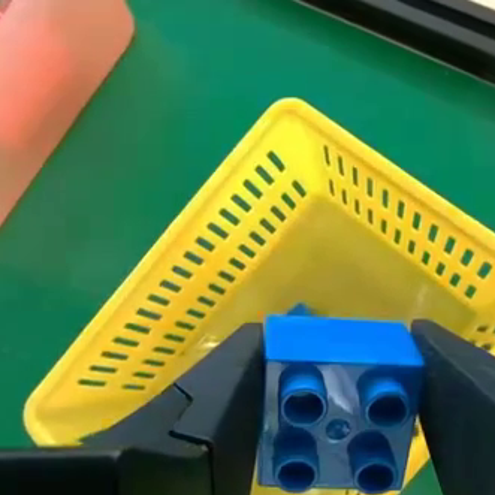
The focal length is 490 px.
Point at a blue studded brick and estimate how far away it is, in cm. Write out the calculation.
Position in the image: (340, 401)
Opposite edges: (334, 488), (345, 319)
Apparent size = sqrt((345 - 334)**2 + (488 - 319)**2) = 169 px
Actual size ~ 3.4 cm
Depth = focal length * actual size / apparent size = 490 * 3.4 / 169 = 9.9 cm
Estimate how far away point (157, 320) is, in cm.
19.8
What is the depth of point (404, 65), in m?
0.236
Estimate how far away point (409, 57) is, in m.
0.236
